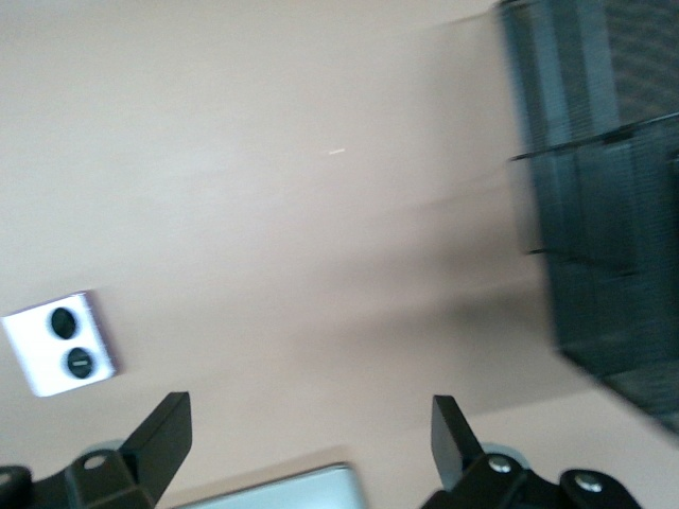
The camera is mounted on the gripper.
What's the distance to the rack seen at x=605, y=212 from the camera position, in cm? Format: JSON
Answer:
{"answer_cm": 27.0}
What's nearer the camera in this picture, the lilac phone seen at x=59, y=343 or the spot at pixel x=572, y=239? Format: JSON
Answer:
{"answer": "spot at pixel x=572, y=239"}
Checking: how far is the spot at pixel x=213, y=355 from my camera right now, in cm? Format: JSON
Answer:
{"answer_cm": 39.7}
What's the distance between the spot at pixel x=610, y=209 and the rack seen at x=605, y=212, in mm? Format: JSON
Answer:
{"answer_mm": 5}
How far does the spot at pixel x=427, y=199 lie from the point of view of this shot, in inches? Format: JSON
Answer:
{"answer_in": 15.0}
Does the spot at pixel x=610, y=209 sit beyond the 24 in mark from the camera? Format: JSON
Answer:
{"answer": false}
